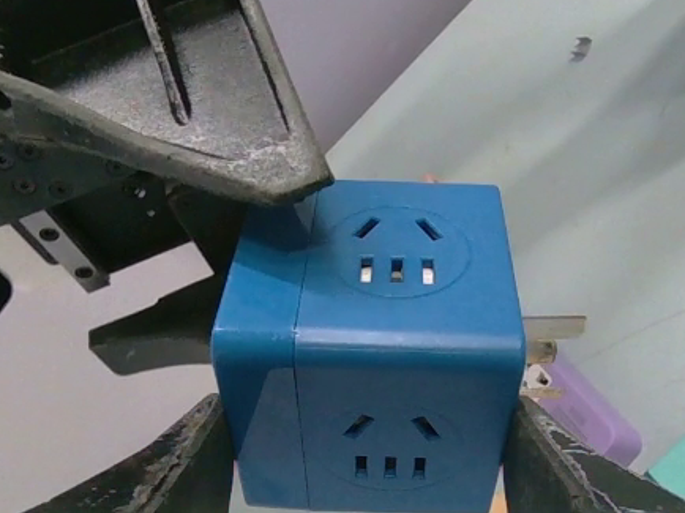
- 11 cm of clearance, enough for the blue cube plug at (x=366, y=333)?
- yes
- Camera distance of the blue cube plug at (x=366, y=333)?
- 12.5 cm
